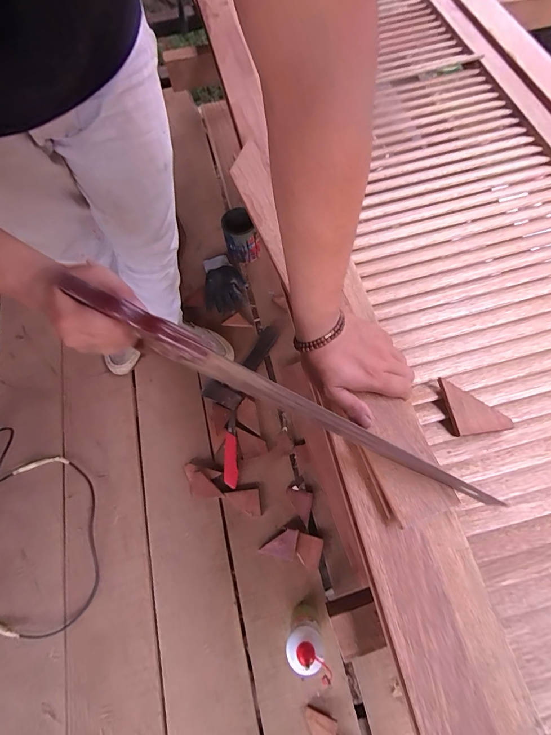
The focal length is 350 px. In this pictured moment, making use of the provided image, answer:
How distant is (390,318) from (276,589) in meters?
0.644

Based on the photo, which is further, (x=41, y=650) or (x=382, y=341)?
(x=41, y=650)

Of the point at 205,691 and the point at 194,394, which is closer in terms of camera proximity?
the point at 205,691

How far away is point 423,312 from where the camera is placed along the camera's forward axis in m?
0.499

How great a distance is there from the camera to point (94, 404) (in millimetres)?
987

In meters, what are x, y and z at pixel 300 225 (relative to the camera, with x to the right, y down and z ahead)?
(0.021, -0.118, 0.295)

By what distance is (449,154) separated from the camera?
62.1cm

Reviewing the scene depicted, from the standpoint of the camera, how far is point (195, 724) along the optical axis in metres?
0.683

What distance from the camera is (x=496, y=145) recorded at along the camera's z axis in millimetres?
621

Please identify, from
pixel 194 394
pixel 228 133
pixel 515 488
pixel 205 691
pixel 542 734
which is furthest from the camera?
pixel 228 133

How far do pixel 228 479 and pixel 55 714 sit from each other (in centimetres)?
54.4

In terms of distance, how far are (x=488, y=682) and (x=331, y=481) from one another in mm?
513

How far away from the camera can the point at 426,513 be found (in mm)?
355

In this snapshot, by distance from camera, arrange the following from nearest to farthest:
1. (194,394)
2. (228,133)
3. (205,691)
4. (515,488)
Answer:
1. (515,488)
2. (205,691)
3. (194,394)
4. (228,133)

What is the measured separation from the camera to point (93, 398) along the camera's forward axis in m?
0.996

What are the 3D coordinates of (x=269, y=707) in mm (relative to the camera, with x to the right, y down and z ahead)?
(-11, 658, 686)

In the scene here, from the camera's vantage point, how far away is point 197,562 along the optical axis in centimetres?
81.9

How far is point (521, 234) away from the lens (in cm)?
54.5

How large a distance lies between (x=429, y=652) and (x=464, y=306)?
405 millimetres

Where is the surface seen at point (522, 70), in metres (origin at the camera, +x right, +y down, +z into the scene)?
(0.447, -0.537, 0.642)

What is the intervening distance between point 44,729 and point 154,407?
0.670 meters

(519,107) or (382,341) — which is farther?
(519,107)

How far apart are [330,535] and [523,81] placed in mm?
971
